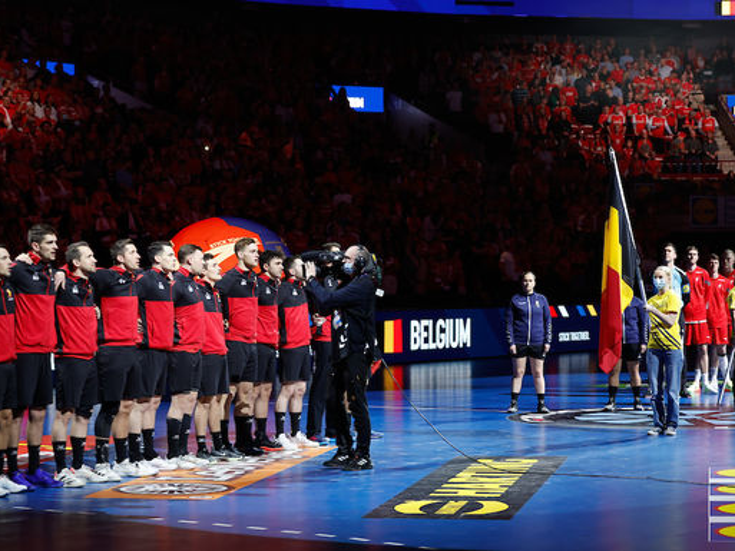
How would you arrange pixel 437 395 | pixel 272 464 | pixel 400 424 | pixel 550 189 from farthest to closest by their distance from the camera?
1. pixel 550 189
2. pixel 437 395
3. pixel 400 424
4. pixel 272 464

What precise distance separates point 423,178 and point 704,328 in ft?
41.1

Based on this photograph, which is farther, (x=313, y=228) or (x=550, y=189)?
(x=550, y=189)

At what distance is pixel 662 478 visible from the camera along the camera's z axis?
11.6 meters

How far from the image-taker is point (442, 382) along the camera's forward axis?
890 inches

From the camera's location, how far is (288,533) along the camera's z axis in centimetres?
905

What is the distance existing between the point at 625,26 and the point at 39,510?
36.0m

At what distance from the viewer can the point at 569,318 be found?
30.4m

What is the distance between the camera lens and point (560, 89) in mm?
38733

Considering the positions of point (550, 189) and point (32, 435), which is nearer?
point (32, 435)

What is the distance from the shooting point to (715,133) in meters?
38.5

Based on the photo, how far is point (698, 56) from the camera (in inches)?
1669

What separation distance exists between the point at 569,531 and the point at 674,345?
6.19 m

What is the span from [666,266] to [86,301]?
750 cm

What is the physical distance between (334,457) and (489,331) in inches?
647

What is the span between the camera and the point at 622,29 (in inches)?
1679

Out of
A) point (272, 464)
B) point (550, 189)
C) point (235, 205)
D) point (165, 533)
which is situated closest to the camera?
point (165, 533)

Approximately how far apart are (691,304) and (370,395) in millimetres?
5343

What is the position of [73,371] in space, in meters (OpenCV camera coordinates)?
(-2.71, 0.89, 11.37)

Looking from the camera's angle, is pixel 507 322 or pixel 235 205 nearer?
pixel 507 322

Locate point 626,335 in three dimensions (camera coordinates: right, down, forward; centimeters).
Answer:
(388, 90, 1855)

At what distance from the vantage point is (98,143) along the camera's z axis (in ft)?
83.0

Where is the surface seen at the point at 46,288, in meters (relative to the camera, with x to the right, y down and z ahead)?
(-2.94, 0.12, 11.32)
